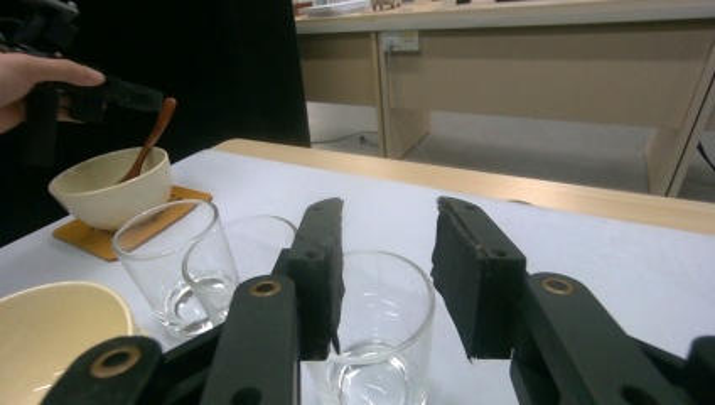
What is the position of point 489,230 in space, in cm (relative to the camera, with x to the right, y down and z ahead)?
(3.0, 0.6, 8.3)

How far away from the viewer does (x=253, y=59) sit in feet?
4.555

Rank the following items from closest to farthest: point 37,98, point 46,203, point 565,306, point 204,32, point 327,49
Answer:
point 565,306, point 37,98, point 46,203, point 204,32, point 327,49

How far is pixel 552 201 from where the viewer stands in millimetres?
421

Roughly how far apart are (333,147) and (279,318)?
229.7 cm

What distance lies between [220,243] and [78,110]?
0.289 m

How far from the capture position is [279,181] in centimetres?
49.5

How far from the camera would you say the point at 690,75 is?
1201 mm

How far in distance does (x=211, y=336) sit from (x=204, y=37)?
139.2 centimetres

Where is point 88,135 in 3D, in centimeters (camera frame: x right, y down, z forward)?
(-70.9, -17.8, 96.0)

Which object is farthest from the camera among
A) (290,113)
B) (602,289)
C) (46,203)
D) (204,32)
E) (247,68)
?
(290,113)

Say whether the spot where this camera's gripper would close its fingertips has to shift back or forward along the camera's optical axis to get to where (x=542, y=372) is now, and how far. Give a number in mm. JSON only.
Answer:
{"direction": "back", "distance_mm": 45}

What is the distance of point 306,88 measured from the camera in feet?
6.659

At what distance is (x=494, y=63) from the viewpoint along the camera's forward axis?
1465 millimetres

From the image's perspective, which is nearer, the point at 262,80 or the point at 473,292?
the point at 473,292

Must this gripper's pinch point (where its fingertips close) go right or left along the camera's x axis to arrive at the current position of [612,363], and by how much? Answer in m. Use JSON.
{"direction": "right", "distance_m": 0.026}

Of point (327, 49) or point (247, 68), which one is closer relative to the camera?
point (247, 68)

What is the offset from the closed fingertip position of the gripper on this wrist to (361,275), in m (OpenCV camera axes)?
(-0.006, 0.036, 0.102)

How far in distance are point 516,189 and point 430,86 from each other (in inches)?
51.78

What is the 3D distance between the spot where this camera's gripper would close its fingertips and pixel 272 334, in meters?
0.061

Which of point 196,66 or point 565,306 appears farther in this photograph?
point 196,66

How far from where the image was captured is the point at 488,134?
7.401 ft

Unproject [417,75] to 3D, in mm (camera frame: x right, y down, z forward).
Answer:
(272, -580, 1660)

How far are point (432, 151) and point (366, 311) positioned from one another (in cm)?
199.1

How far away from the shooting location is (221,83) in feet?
4.317

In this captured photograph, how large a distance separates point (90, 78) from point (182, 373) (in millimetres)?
421

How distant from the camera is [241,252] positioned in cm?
26.4
